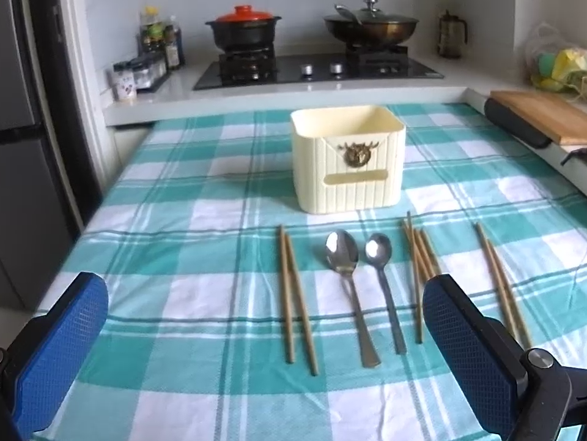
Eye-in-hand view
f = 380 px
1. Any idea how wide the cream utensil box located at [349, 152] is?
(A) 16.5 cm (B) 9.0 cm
(A)
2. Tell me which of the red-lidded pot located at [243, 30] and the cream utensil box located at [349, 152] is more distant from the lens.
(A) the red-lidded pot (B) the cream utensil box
(A)
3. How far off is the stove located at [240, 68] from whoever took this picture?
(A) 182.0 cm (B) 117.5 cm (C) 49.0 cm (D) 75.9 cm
(B)
